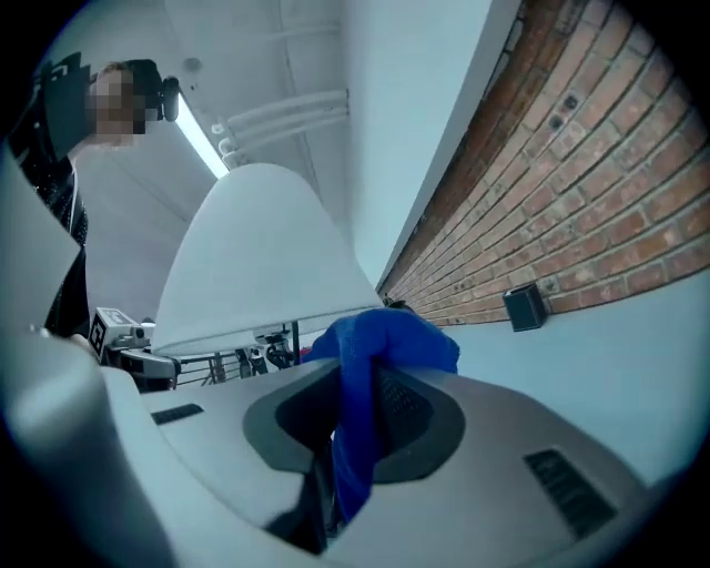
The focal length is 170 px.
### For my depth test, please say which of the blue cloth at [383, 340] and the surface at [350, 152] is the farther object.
The surface at [350, 152].

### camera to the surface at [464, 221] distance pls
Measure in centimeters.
Approximately 65.9cm.

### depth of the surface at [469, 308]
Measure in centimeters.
Approximately 77.3cm.

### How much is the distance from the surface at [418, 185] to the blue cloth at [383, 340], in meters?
Approximately 0.813m.

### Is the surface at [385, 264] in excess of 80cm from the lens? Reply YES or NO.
YES.

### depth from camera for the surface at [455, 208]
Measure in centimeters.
Approximately 68.8cm.

